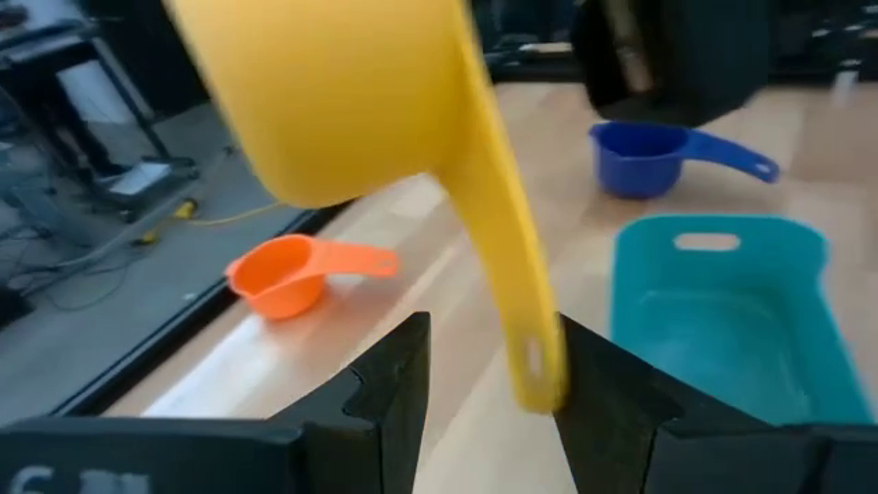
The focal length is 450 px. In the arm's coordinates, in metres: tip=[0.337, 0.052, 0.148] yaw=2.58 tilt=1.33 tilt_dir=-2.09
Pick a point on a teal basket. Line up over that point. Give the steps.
Teal basket: at (720, 316)
Where the gripper would land: (483, 329)
Offset right in the picture ≈ 0.139 m
Offset up in the picture ≈ 0.124 m
Picture right, in the arm's axes = (cos(yaw), sin(yaw)) = (cos(2.58), sin(2.58)) = (-0.846, 0.533)
Picture up, in the arm's axes = (-sin(yaw), cos(yaw)) = (-0.533, -0.846)
Move = offset right × picture right + offset up × picture up = 0.139 × (-0.846, 0.533) + 0.124 × (-0.533, -0.846) = (-0.184, -0.031) m
New position = tip + move = (0.337, 0.052) + (-0.184, -0.031) = (0.153, 0.021) m
Length of the move = √((-0.184)² + (-0.031)²) = 0.187 m
Lined up before the move (within 0.02 m)? 0.187 ≥ 0.02, so no
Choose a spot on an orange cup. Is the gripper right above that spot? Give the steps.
Orange cup: at (279, 260)
Where the gripper would land: (483, 329)
Offset right in the picture ≈ -0.179 m
Offset up in the picture ≈ 0.239 m
Picture right, in the arm's axes = (cos(yaw), sin(yaw)) = (cos(2.58), sin(2.58)) = (-0.846, 0.533)
Picture up, in the arm's axes = (-sin(yaw), cos(yaw)) = (-0.533, -0.846)
Move = offset right × picture right + offset up × picture up = -0.179 × (-0.846, 0.533) + 0.239 × (-0.533, -0.846) = (0.024, -0.298) m
New position = tip + move = (0.337, 0.052) + (0.024, -0.298) = (0.361, -0.246) m
Length of the move = √(0.024² + (-0.298)²) = 0.299 m
Lined up (within 0.02 m)? 0.299 ≥ 0.02, so no
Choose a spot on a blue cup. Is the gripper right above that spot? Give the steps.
Blue cup: at (641, 150)
Where the gripper would land: (483, 329)
Offset right in the picture ≈ 0.150 m
Offset up in the picture ≈ 0.297 m
Picture right, in the arm's axes = (cos(yaw), sin(yaw)) = (cos(2.58), sin(2.58)) = (-0.846, 0.533)
Picture up, in the arm's axes = (-sin(yaw), cos(yaw)) = (-0.533, -0.846)
Move = offset right × picture right + offset up × picture up = 0.150 × (-0.846, 0.533) + 0.297 × (-0.533, -0.846) = (-0.285, -0.171) m
New position = tip + move = (0.337, 0.052) + (-0.285, -0.171) = (0.052, -0.119) m
Length of the move = √((-0.285)² + (-0.171)²) = 0.332 m
Lined up (within 0.02 m)? 0.332 ≥ 0.02, so no
